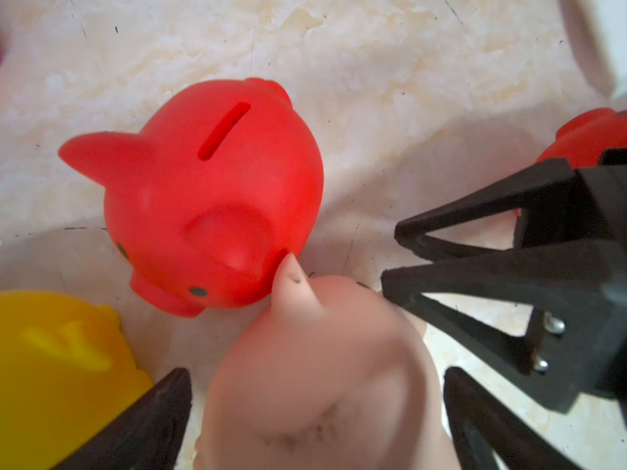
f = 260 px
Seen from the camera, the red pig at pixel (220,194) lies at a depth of 10 centimetres.
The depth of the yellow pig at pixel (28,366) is 10 centimetres.
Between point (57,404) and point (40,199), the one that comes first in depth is point (57,404).
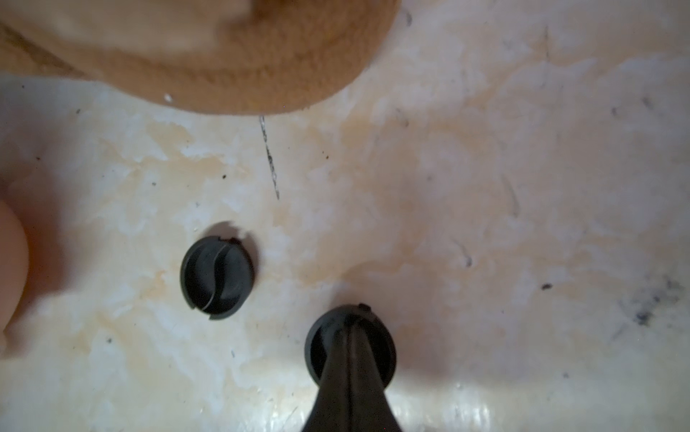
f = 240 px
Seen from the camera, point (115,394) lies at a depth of 13 centimetres.
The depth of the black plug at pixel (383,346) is 10 centimetres.
